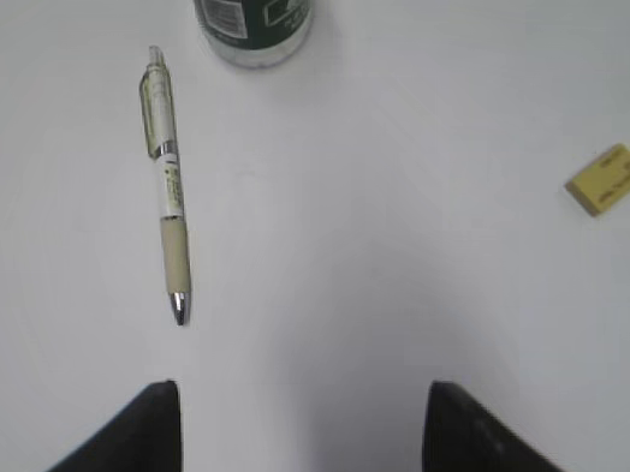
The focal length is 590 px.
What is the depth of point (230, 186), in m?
0.31
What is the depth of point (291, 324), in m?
0.30
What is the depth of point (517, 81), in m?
0.31
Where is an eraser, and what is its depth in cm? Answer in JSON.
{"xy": [607, 178], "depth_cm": 29.3}
